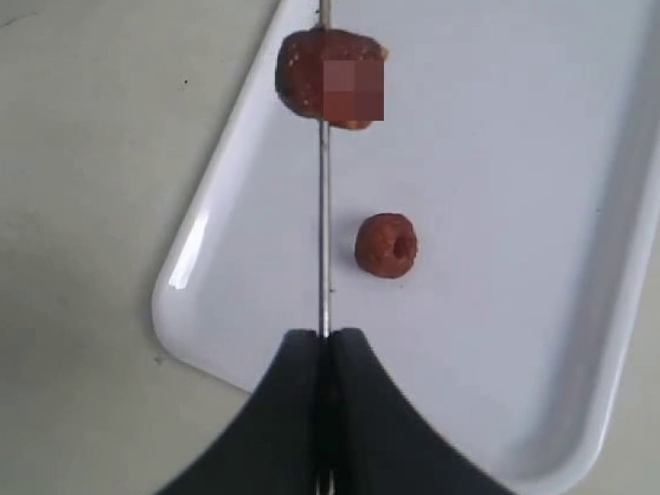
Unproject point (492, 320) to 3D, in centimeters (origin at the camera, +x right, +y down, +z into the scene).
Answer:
(6.0, 2.7, 22.2)

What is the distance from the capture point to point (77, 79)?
362 mm

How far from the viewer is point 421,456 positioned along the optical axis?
0.247 feet

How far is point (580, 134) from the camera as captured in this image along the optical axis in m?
0.23

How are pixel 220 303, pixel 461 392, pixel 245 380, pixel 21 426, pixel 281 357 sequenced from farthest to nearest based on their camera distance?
pixel 21 426 > pixel 220 303 > pixel 245 380 > pixel 461 392 > pixel 281 357

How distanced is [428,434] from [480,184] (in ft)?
0.57

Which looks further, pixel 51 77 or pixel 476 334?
pixel 51 77

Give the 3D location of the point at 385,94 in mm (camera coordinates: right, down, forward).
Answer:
(26, -72, 270)

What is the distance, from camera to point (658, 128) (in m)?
0.22

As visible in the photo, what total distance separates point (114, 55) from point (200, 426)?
23.4 cm

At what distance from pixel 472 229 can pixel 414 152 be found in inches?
1.76

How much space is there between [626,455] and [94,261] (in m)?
0.25

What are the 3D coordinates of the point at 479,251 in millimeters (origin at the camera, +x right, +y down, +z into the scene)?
(59, 1, 232)

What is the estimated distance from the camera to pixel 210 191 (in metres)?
0.28

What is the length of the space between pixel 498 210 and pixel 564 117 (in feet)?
0.15

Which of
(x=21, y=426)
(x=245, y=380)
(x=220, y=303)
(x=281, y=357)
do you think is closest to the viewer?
(x=281, y=357)

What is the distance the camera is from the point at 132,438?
0.27 meters

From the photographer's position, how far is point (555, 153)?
0.762ft

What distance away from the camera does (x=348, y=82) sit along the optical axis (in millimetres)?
106

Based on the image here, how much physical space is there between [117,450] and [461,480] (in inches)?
9.23

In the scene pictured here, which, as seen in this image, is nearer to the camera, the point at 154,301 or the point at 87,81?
the point at 154,301

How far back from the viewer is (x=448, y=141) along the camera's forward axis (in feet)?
0.82

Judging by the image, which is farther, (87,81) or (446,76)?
(87,81)
